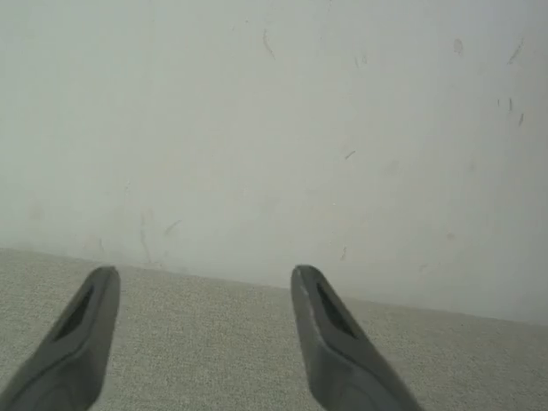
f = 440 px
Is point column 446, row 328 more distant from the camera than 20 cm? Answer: yes
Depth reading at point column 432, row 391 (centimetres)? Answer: roughly 32.8 cm
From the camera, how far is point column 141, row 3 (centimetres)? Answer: roughly 45.7 cm
